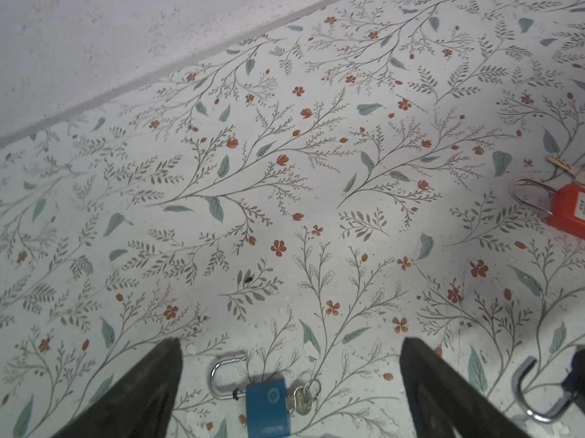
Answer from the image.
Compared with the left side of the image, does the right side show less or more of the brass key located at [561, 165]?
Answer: more
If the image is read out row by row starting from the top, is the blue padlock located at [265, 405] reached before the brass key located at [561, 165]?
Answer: no
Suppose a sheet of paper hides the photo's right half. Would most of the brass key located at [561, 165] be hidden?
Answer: yes
